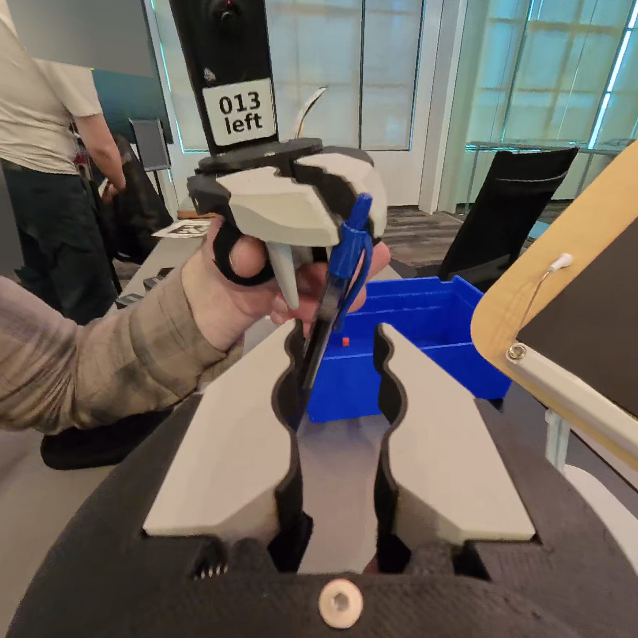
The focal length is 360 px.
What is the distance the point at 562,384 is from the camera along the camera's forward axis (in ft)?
0.658

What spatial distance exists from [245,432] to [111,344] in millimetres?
332

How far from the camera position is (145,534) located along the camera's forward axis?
2.36 inches

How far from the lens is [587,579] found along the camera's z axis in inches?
1.94

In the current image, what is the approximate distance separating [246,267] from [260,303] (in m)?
0.094

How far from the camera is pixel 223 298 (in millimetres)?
286

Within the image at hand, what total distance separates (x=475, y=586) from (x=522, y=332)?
24.8 centimetres

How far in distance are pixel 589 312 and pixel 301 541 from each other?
28.7cm

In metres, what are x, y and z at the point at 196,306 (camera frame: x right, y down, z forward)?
(-0.101, -0.008, 0.305)

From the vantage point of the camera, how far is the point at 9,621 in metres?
0.251

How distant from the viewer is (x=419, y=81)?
15.766 feet

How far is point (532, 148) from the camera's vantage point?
15.681 feet

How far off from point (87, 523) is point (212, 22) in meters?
0.222

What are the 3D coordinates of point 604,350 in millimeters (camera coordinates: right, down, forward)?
(178, 20, 209)

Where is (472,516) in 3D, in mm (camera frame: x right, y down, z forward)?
(28, 36, 60)

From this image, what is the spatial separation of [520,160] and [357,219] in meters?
1.157

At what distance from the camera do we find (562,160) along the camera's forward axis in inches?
45.18

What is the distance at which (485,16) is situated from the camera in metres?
4.312
